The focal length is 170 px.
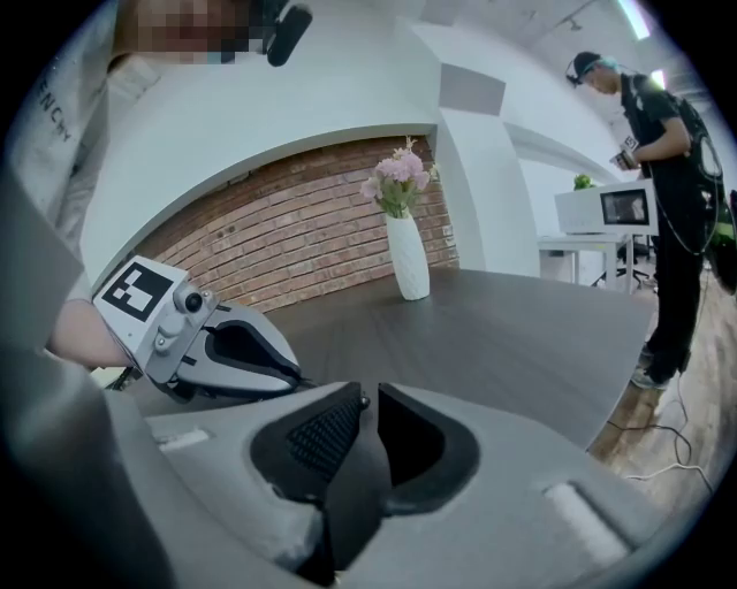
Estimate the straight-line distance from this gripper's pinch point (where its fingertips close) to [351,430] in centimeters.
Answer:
3.4

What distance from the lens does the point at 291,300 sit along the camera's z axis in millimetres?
799

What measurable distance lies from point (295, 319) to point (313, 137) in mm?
738

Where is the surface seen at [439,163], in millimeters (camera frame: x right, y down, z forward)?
(353, -671, 733)

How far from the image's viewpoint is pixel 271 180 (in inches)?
26.73

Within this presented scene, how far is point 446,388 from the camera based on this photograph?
0.14 metres

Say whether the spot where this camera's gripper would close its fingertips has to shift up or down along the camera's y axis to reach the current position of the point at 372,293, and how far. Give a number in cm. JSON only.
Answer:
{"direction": "up", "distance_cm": 5.5}

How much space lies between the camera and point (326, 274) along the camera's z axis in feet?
2.63

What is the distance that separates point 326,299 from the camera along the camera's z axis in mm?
673

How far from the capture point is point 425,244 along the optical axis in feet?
2.75

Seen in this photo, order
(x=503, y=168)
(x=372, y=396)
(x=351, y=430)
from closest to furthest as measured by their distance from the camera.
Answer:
(x=351, y=430) < (x=372, y=396) < (x=503, y=168)

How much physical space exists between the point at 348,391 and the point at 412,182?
1.056ft

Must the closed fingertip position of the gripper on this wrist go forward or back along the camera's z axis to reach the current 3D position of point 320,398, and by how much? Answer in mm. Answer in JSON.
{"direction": "back", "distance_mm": 30}

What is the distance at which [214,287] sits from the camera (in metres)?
0.73

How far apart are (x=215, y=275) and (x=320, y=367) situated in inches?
35.42

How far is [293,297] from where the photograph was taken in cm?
79.7

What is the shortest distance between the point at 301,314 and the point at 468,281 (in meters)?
0.51

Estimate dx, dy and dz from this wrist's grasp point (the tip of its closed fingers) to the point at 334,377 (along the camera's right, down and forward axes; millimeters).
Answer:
(-36, 46, 87)

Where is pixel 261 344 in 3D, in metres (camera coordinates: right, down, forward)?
(-0.100, 0.046, 0.142)

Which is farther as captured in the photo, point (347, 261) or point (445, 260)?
point (445, 260)

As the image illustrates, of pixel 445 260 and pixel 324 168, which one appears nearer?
pixel 324 168

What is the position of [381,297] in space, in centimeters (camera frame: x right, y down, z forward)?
(3.2, 0.8, 48.9)

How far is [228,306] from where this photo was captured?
0.16 metres

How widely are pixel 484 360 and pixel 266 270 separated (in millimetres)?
879

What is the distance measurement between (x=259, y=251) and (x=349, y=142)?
0.69 metres

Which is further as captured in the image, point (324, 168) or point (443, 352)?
point (324, 168)

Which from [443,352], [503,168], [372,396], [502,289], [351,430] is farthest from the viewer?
[503,168]
